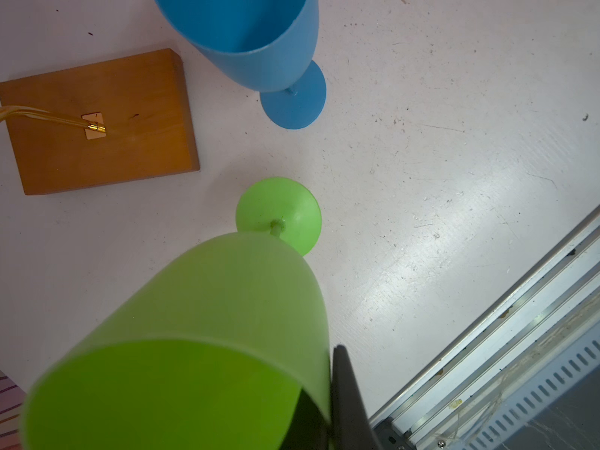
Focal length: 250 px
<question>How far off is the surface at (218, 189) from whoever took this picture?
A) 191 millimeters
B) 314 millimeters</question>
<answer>B</answer>
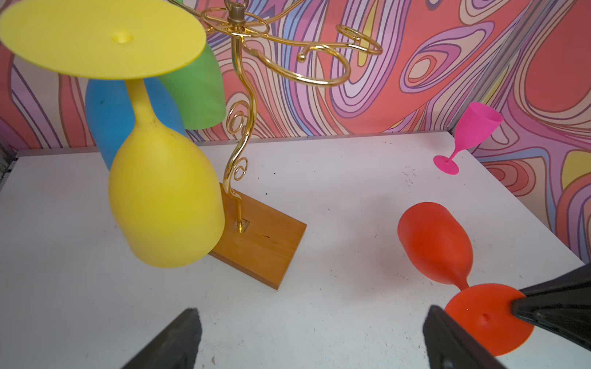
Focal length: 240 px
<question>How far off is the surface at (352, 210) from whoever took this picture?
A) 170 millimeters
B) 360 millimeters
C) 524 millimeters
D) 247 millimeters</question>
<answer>C</answer>
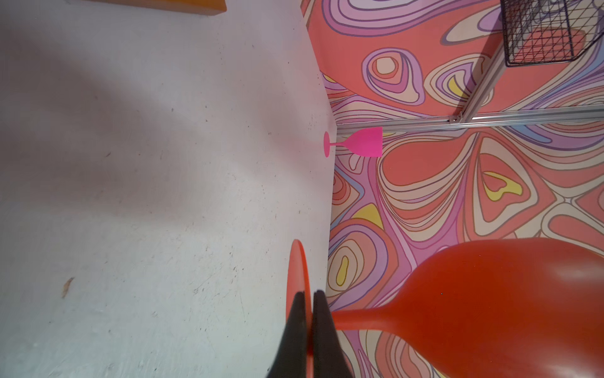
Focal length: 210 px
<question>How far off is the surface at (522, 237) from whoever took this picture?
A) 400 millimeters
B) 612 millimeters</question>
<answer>B</answer>
